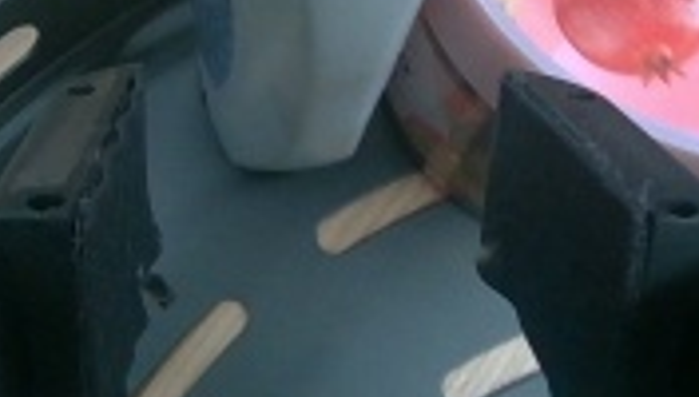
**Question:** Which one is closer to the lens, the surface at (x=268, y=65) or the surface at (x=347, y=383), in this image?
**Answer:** surface at (x=268, y=65)

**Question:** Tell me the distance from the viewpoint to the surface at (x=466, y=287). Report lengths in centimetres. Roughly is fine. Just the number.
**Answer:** 19

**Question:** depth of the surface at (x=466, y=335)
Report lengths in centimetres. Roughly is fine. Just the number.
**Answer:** 19

